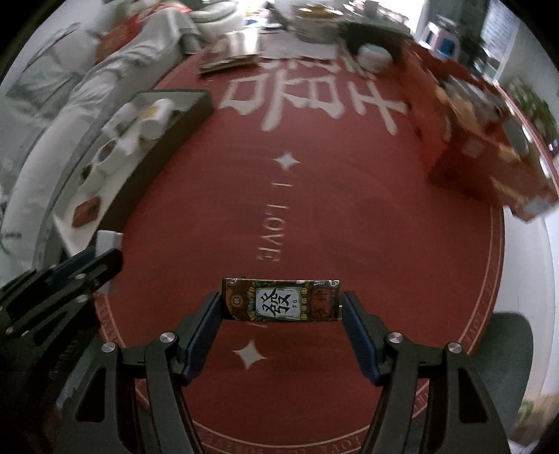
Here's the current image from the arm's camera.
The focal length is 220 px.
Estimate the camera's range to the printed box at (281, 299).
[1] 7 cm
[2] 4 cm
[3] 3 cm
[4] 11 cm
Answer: 4
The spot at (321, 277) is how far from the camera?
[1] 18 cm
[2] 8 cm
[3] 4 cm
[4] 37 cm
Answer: 1
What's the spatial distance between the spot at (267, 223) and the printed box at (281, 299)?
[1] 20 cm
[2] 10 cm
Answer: 2
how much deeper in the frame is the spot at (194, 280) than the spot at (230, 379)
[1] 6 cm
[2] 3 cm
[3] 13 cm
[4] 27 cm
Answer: 2
